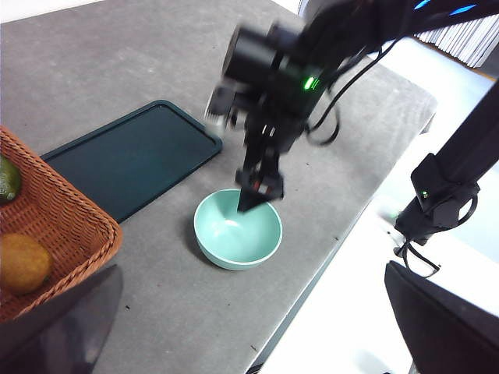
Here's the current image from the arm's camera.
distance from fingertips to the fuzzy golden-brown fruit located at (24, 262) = 0.36 m.
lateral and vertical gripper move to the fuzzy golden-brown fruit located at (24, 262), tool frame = Left: 0.25 m / down: 0.14 m.
